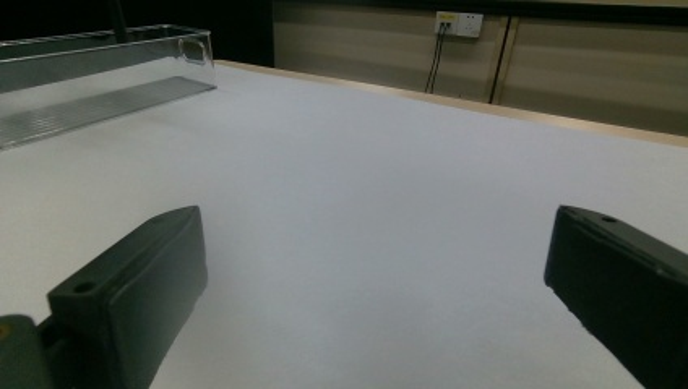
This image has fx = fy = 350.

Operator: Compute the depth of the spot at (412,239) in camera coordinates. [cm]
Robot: About 22.4 centimeters
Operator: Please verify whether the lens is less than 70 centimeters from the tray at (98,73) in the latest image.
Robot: Yep
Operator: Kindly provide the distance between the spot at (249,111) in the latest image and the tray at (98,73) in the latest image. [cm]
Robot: About 15.4 centimeters
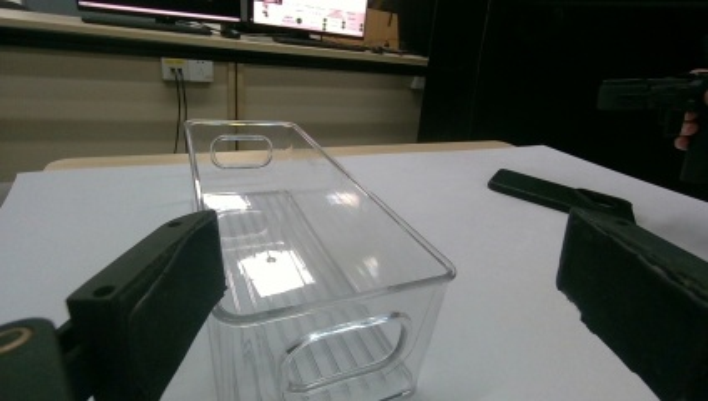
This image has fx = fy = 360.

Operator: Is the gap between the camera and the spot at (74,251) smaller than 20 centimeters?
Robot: Nope
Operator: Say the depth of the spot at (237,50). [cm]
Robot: About 107.6 centimeters
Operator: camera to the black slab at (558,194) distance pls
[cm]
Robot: About 45.1 centimeters
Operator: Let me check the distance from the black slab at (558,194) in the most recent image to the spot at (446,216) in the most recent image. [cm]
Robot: About 17.5 centimeters
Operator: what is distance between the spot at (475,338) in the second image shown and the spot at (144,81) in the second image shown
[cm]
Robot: About 142.6 centimeters
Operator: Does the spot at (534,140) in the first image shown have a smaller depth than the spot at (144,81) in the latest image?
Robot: Yep
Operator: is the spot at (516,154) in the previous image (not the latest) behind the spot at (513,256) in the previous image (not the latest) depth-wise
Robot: Yep
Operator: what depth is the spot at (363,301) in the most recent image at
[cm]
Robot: About 13.8 centimeters
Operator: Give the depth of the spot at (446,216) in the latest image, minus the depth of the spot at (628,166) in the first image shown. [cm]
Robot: 8.0 centimeters
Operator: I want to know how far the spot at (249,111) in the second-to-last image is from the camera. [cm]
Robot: About 41.7 centimeters
